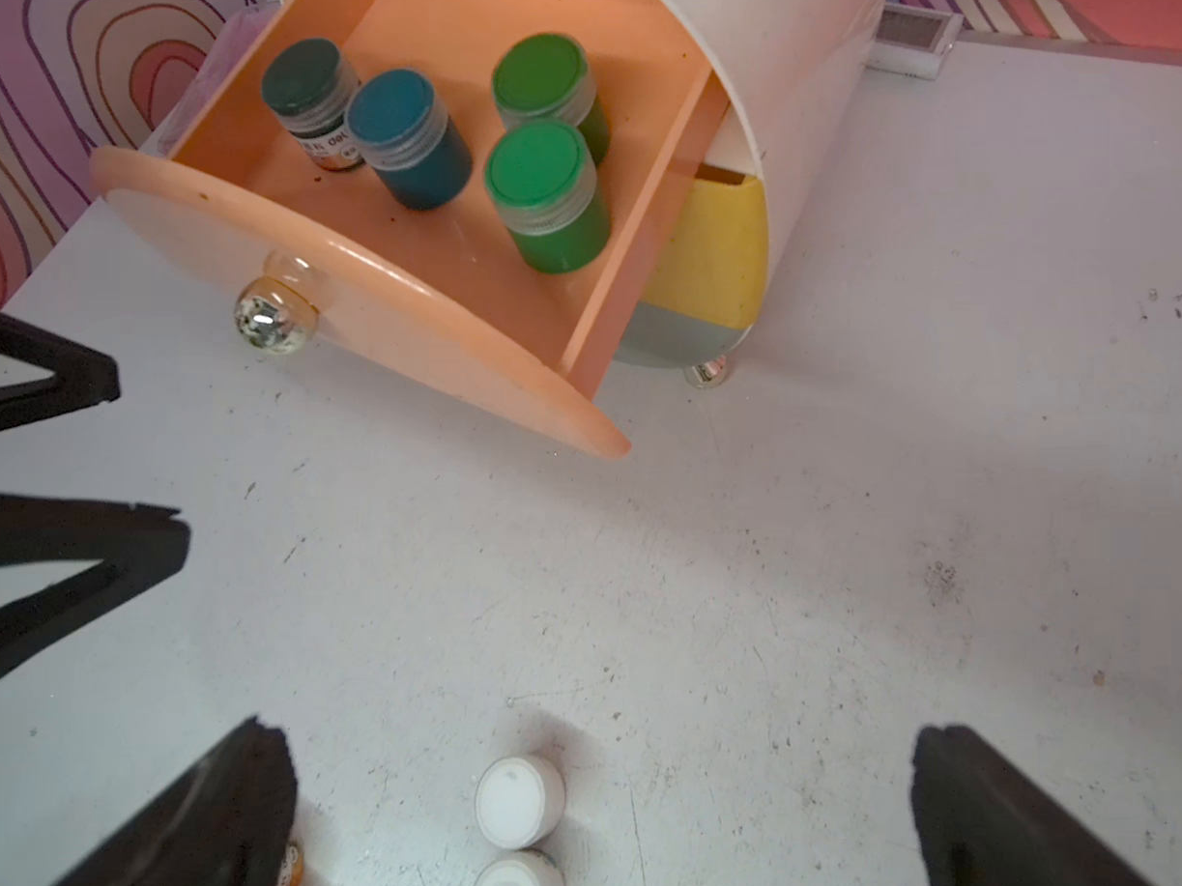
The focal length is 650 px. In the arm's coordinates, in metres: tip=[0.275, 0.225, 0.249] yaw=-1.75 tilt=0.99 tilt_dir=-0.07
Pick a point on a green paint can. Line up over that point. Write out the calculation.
Green paint can: at (539, 168)
Going straight down, the gripper lands at: (703, 783)
Gap right in the image ~ -0.031 m
Gap up in the image ~ 0.155 m
Image right, in the arm's axes = (cos(yaw), sin(yaw)) = (cos(-1.75), sin(-1.75)) = (-0.178, -0.984)
Image up, in the arm's axes = (-sin(yaw), cos(yaw)) = (0.984, -0.178)
Move = gap right * image right + gap up * image up = -0.031 * (-0.178, -0.984) + 0.155 * (0.984, -0.178) = (0.158, 0.003) m
New position = tip + move = (0.275, 0.225) + (0.158, 0.003) = (0.433, 0.228) m
Distance to move = sqrt(0.158**2 + 0.003**2) = 0.158 m
Lined up to begin with (within 0.02 m)? 0.158 >= 0.02, so no
